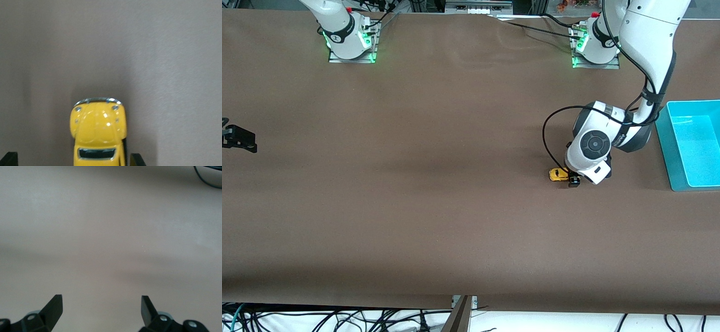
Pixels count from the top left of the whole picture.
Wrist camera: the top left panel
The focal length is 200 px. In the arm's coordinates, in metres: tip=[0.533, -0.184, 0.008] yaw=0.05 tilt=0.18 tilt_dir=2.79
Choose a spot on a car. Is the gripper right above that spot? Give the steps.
Car: at (98, 153)
Where the gripper would land: (74, 157)
Gap right in the picture ≈ 0.022 m
Gap up in the picture ≈ 0.011 m
Picture right, in the arm's axes = (cos(yaw), sin(yaw)) = (cos(0.05), sin(0.05)) = (0.999, 0.050)
Picture up, in the arm's axes = (-sin(yaw), cos(yaw)) = (-0.050, 0.999)
Move = gap right × picture right + gap up × picture up = 0.022 × (0.999, 0.050) + 0.011 × (-0.050, 0.999) = (0.021, 0.012) m
Goal = tip + move = (0.533, -0.184) + (0.021, 0.012) = (0.554, -0.172) m
Length of the move = √(0.021² + 0.012²) = 0.024 m
Lined up (within 0.02 m)? 0.024 ≥ 0.02, so no
